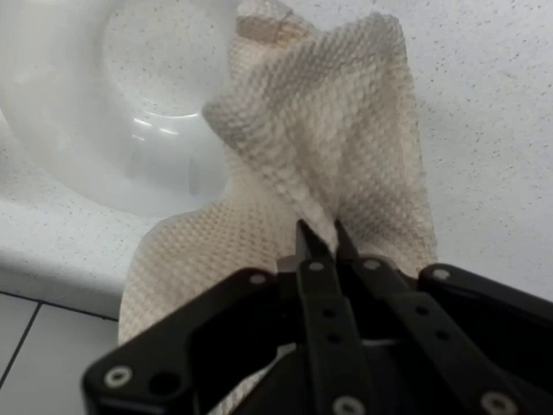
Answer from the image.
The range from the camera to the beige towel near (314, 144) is 6 inches.
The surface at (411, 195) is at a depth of 7 inches.
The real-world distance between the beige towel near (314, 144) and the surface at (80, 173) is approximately 11 inches.
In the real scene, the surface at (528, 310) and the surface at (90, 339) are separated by 21 inches, point to point.
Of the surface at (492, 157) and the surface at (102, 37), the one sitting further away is the surface at (492, 157).
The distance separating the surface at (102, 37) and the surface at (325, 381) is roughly 13 inches.
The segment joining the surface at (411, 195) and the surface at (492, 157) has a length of 12 inches.
